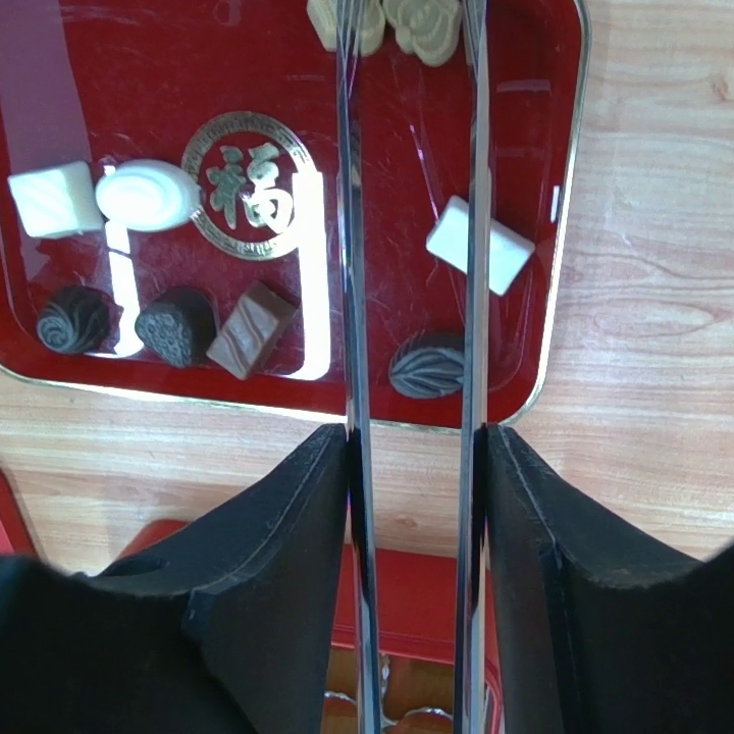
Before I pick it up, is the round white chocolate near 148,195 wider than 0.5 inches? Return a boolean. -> True
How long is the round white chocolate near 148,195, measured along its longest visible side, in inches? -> ~1.5 inches
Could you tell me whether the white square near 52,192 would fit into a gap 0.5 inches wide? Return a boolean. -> False
